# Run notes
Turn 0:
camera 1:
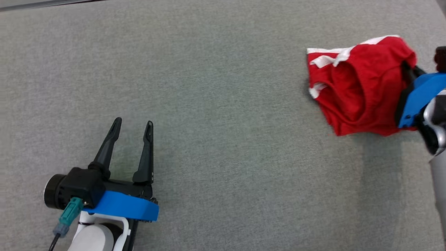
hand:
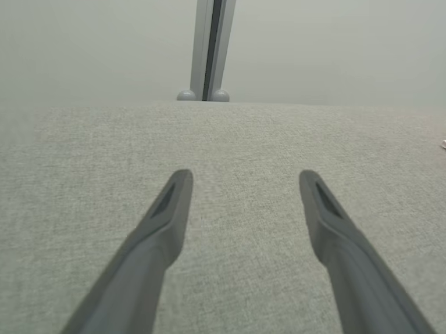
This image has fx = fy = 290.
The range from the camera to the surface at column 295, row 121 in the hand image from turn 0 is 29 cm.
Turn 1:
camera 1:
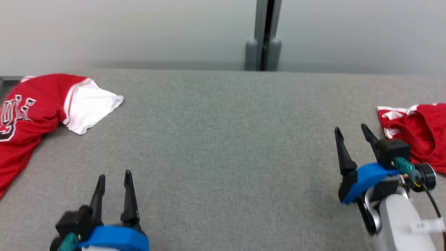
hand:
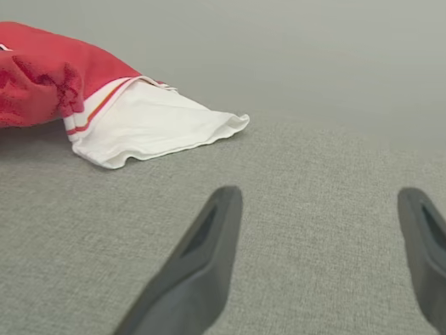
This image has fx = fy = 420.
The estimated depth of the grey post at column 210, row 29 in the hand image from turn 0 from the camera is 54 cm.
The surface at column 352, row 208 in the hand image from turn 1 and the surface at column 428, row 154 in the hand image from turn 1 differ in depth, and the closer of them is the surface at column 352, row 208 in the hand image from turn 1.
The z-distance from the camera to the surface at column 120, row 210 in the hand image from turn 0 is 17 cm.
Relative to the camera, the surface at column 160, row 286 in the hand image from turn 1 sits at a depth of 8 cm.
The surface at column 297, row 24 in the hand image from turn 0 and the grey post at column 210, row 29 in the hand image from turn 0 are 18 cm apart.
